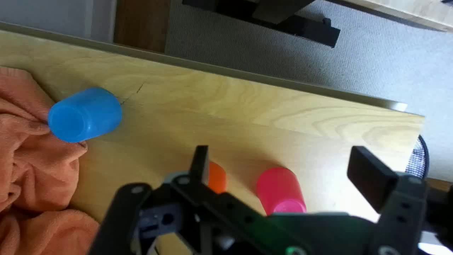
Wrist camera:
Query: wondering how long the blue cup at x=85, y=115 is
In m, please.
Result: Best guess, 0.101 meters.
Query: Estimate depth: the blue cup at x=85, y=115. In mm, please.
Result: Close to 340 millimeters.
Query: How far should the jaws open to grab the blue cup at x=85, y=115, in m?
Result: Somewhere near 0.064 meters.
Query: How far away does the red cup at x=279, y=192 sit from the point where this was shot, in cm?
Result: The red cup at x=279, y=192 sits about 38.5 centimeters away.
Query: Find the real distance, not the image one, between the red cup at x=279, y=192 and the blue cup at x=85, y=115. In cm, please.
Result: Close to 28.8 centimeters.
